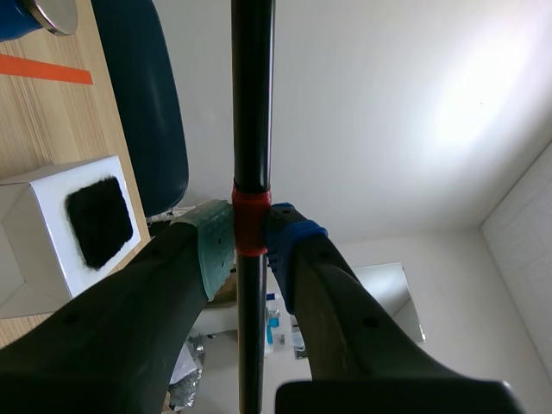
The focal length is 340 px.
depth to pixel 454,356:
2.28 m
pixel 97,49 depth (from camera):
0.53 m
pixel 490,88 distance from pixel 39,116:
1.73 m
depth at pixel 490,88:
1.52 m
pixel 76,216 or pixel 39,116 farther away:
pixel 39,116
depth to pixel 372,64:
1.36 m
